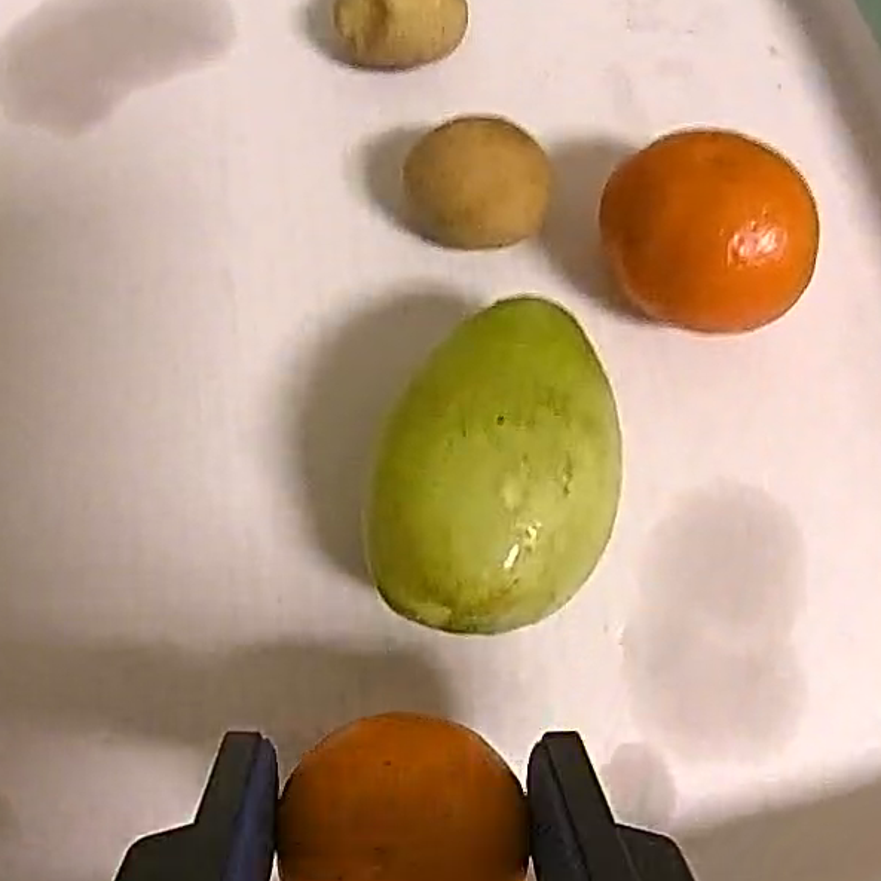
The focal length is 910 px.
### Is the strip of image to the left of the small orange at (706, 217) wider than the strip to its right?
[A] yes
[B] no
A

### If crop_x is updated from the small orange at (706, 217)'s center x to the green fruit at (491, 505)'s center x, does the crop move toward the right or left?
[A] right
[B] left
B

